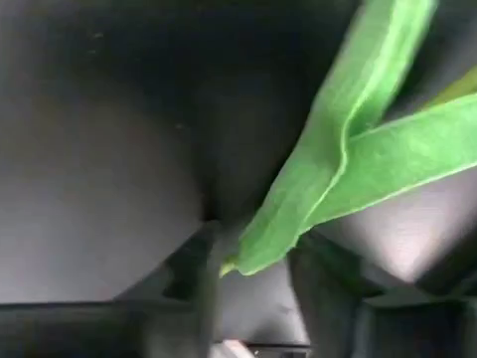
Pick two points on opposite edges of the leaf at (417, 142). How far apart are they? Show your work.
Physical size ≈ 1.6 cm
Edges: (408, 116), (432, 180)
Apparent size = √((432 − 408)² + (180 − 116)²) = 68 px
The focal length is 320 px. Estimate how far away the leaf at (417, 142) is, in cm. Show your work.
Distance from the camera = focal length × physical size ÷ apparent size = 320 × 1.6 ÷ 68 = 7.5 cm
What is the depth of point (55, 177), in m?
0.085
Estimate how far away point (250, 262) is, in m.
0.096
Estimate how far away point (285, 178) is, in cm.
8.3
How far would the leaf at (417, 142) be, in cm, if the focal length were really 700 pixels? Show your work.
Distance from the camera = focal length × physical size ÷ apparent size = 700 × 1.6 ÷ 68 = 16.5 cm
